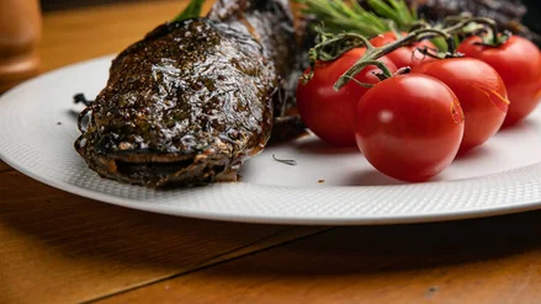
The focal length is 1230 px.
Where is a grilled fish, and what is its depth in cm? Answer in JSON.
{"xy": [191, 97], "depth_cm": 45.0}
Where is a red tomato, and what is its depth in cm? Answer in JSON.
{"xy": [409, 127], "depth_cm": 45.2}
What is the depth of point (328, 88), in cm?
50.1
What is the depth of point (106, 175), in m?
0.433
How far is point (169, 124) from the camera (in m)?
0.434
